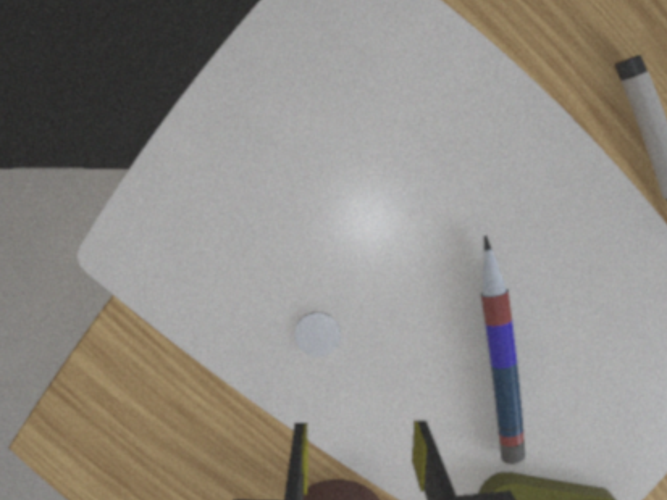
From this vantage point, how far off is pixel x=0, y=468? 1.245 meters
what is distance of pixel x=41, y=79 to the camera 0.559 meters
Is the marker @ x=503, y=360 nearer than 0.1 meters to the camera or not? nope
